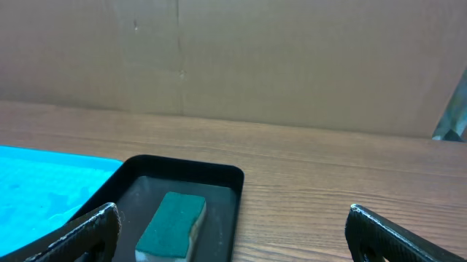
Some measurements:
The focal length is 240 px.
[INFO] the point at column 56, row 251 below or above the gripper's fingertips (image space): Below.
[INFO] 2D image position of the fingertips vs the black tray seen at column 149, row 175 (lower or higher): Lower.
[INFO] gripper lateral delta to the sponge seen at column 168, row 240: 69 millimetres to the left.
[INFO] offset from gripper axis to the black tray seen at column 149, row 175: 138 millimetres to the left, then 162 millimetres down.
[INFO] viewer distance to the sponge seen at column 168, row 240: 256 millimetres.
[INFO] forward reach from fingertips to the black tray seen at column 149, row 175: 255 millimetres.
